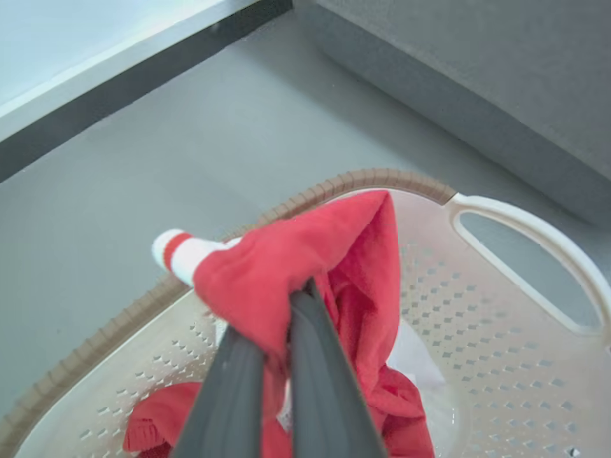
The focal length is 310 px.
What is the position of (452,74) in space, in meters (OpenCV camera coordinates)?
(0.128, -0.135, 0.284)

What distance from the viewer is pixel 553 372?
17.1cm

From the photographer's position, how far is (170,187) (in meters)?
0.32

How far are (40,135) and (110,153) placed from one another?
71 millimetres

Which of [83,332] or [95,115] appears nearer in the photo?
[83,332]

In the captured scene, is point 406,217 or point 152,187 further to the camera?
point 152,187

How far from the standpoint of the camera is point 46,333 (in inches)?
8.75

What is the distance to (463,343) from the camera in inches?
8.21

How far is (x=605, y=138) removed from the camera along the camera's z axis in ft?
0.82

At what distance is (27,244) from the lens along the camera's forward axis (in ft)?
0.83

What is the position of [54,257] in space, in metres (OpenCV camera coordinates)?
(-0.226, 0.025, 0.254)

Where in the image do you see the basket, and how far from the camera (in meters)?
(505, 356), 0.190 meters

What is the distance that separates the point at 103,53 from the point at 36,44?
65 millimetres

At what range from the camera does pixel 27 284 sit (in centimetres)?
23.6

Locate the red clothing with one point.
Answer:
(276, 273)

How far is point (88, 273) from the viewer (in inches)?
10.00

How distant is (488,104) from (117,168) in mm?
365

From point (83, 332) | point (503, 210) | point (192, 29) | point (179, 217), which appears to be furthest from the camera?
point (192, 29)

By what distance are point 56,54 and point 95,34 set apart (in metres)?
0.04
